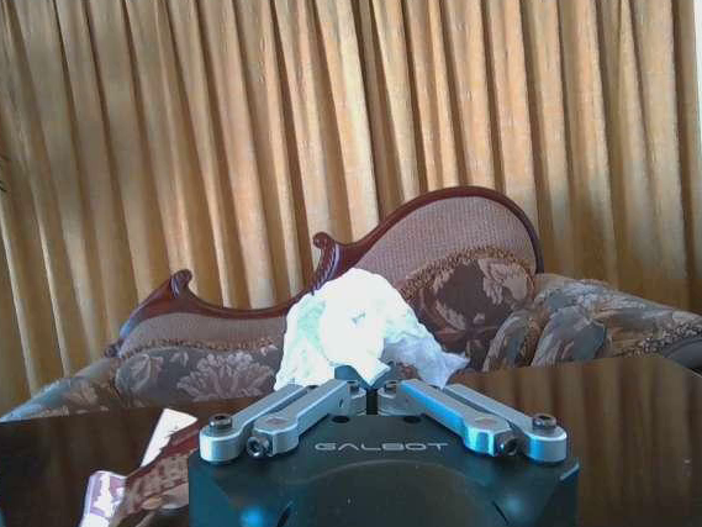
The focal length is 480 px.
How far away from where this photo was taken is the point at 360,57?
2.236 m

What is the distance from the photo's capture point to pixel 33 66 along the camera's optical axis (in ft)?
7.449

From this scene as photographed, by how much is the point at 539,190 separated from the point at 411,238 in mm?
928

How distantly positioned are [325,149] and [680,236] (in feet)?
5.733

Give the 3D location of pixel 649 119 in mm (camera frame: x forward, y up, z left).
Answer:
(2295, 685, -1416)

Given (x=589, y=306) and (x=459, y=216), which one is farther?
(x=459, y=216)

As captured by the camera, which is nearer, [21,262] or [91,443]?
[91,443]

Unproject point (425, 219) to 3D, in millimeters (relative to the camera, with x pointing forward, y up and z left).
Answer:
(1793, 164, -274)

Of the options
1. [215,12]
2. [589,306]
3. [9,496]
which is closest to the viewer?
[9,496]

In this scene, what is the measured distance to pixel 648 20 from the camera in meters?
2.246

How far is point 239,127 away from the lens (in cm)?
229.3

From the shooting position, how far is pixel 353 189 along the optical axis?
2304 mm

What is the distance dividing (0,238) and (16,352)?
1.911 ft

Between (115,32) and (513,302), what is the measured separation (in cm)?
216.2

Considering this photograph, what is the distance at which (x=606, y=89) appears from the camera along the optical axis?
2284mm

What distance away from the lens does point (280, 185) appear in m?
2.322

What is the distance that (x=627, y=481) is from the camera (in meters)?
0.393
